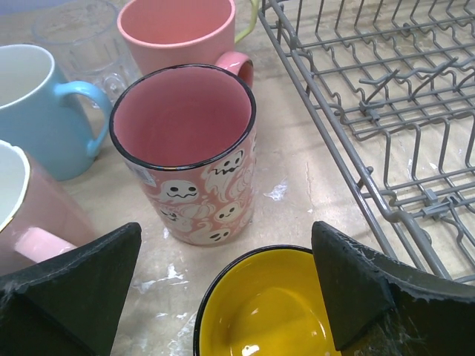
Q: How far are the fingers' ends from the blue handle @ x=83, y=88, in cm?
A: Estimated at 16.2 cm.
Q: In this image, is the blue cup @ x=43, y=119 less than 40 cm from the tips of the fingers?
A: Yes.
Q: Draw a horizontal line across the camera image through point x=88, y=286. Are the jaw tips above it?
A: Yes.
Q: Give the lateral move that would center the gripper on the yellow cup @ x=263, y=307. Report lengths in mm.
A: Something like 24 mm to the right.
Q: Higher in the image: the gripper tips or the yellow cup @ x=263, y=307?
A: In the image, the gripper tips appear higher than the yellow cup @ x=263, y=307.
